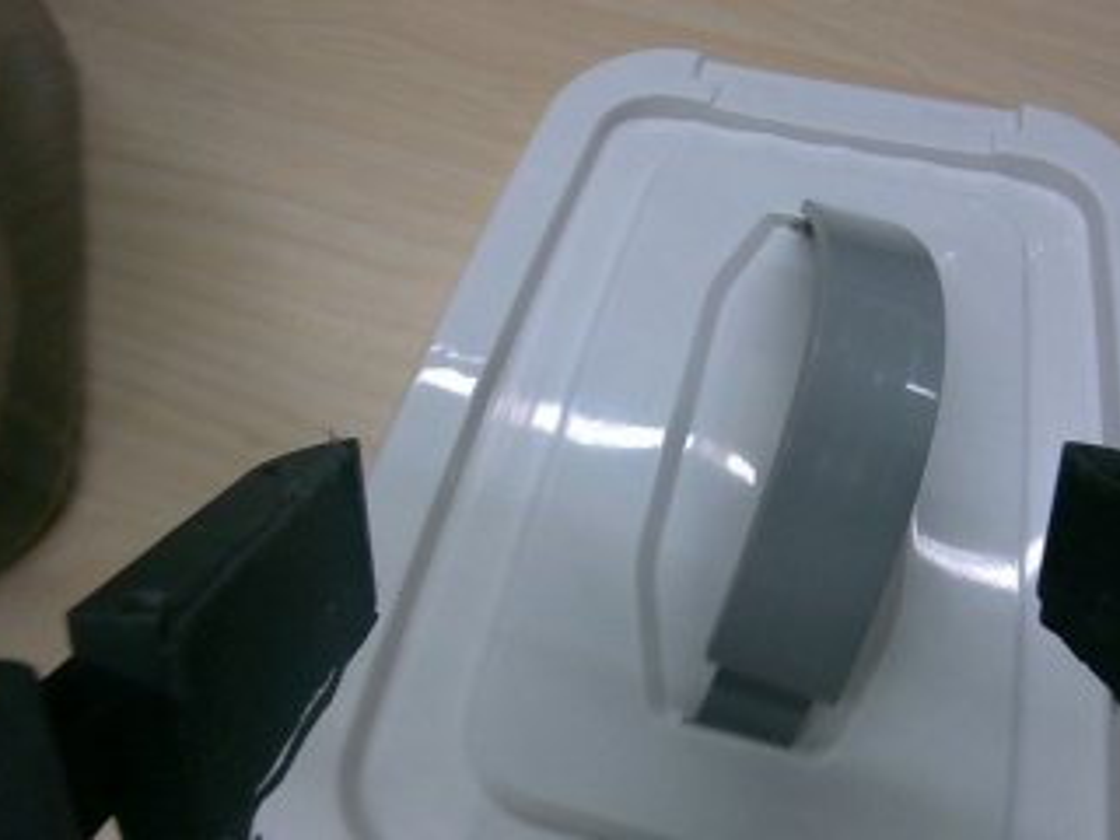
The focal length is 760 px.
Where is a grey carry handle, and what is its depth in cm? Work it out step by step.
Pixel: (827, 530)
Opposite edges: (772, 469), (916, 500)
Apparent span = sqrt((916 - 772)^2 + (500 - 469)^2) = 147 px
Real span ≈ 2.4 cm
Depth = focal length * real span / apparent span = 760 * 2.4 / 147 = 12.4 cm
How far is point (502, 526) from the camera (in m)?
0.168
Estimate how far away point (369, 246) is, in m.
0.206
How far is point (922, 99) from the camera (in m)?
0.219
